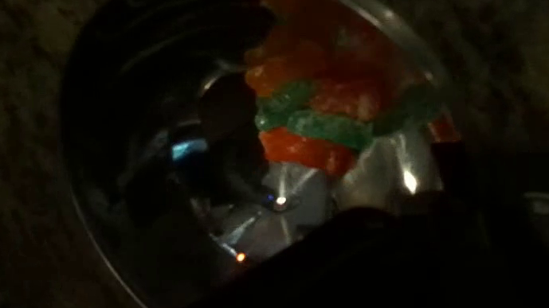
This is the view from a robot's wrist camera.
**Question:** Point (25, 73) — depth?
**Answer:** 29.4 centimetres

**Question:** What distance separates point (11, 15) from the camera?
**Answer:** 28.3 centimetres

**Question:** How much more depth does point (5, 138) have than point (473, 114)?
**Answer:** 12.8 centimetres

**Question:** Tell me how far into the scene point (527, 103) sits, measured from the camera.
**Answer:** 18.4 centimetres

